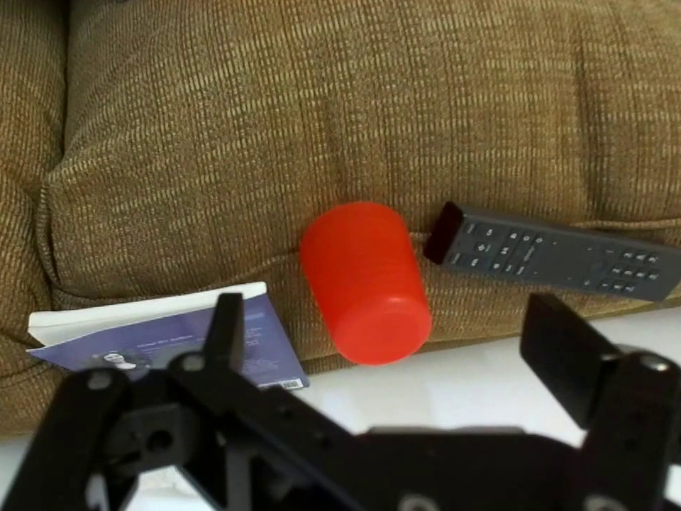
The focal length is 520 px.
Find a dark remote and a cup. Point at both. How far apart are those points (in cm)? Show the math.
Dark remote: pixel (564, 251), depth ≈ 34.6 cm
Cup: pixel (361, 273), depth ≈ 29.6 cm
Gap in the image plane ≈ 14.3 cm
Depth gap = 34.6 − 29.6 = 5.0 cm
Distance = √(gap in the image plane² + depth gap²) = √(14.3² + 5.0²) = 15.1 cm
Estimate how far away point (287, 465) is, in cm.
8.2
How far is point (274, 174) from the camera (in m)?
0.339
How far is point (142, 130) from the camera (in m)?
0.340
